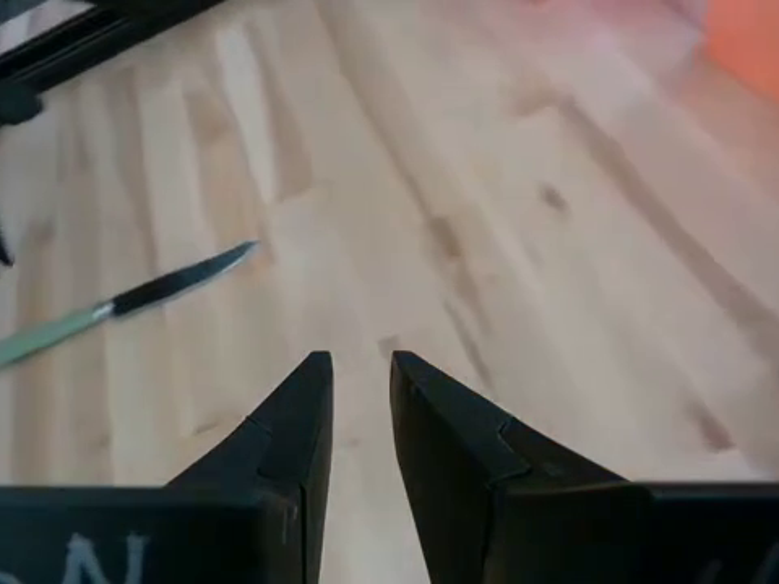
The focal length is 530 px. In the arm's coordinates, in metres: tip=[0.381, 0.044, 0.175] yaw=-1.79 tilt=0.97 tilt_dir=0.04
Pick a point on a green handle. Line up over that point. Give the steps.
Green handle: at (41, 338)
Spot straight below the gripper: (471, 515)
Gap right in the image: about -0.286 m
Gap up in the image: about 0.133 m
Image right, in the arm's axes = (cos(yaw), sin(yaw)) = (cos(-1.79), sin(-1.79)) = (-0.217, -0.976)
Image up, in the arm's axes = (-sin(yaw), cos(yaw)) = (0.976, -0.217)
Move = gap right * image right + gap up * image up = -0.286 * (-0.217, -0.976) + 0.133 * (0.976, -0.217) = (0.192, 0.250) m
New position = tip + move = (0.381, 0.044) + (0.192, 0.250) = (0.573, 0.294) m
Length of the move = sqrt(0.192^2 + 0.250^2) = 0.315 m
Already lined up (within 0.02 m)? 0.315 >= 0.02, so no
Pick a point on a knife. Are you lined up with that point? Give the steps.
Knife: at (182, 281)
Spot straight below the gripper: (471, 515)
Gap right in the image: about -0.173 m
Gap up in the image: about 0.160 m
Image right, in the arm's axes = (cos(yaw), sin(yaw)) = (cos(-1.79), sin(-1.79)) = (-0.217, -0.976)
Image up, in the arm's axes = (-sin(yaw), cos(yaw)) = (0.976, -0.217)
Move = gap right * image right + gap up * image up = -0.173 * (-0.217, -0.976) + 0.160 * (0.976, -0.217) = (0.194, 0.134) m
New position = tip + move = (0.381, 0.044) + (0.194, 0.134) = (0.575, 0.178) m
Length of the move = sqrt(0.194^2 + 0.134^2) = 0.236 m
Lined up (within 0.02 m)? 0.236 >= 0.02, so no
